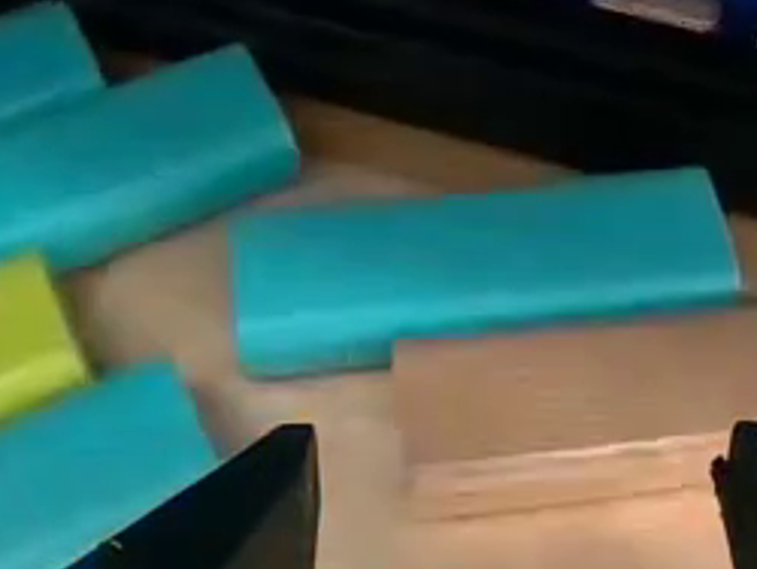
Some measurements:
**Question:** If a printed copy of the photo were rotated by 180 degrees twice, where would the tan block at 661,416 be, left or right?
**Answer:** right

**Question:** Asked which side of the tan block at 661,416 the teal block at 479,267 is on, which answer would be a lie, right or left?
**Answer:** right

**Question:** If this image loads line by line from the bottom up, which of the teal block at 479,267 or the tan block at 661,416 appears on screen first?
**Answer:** the tan block

